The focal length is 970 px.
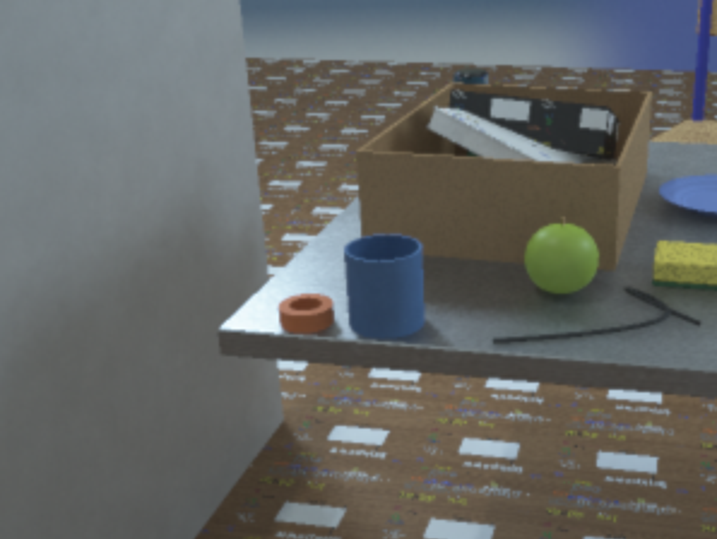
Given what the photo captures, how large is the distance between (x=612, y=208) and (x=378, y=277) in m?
0.29

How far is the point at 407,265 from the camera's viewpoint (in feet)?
3.00

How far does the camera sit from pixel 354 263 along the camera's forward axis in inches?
36.12

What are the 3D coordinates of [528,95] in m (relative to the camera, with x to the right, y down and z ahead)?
(0.251, -0.258, 1.420)

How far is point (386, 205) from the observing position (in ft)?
3.70

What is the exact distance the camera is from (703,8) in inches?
87.84

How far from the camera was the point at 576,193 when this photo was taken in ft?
3.41

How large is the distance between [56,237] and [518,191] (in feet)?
1.94

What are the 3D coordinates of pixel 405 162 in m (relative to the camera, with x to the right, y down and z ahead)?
(0.054, -0.121, 1.100)

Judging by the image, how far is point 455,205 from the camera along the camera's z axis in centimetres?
109.7

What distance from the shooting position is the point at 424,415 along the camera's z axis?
2.00 metres

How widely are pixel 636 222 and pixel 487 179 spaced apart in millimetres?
249

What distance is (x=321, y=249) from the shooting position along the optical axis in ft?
3.84

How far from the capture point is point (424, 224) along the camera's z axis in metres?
1.12

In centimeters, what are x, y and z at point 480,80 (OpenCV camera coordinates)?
(18.3, -28.4, 145.2)
